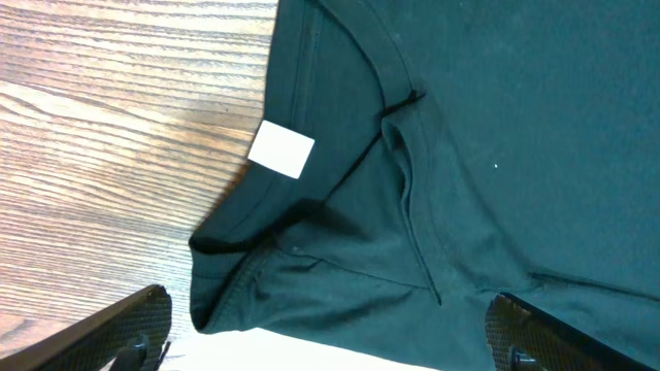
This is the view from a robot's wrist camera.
**Does the black fabric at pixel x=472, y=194 lie closer than 8 centimetres to the tips of the claw?**
No

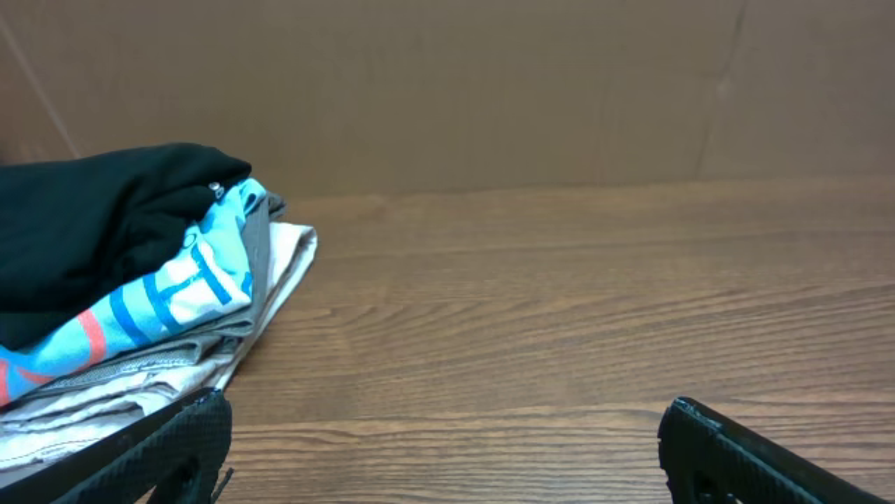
**Does the black fabric at pixel x=98, y=212 lie closer than 54 centimetres to the tips of the claw?**
Yes

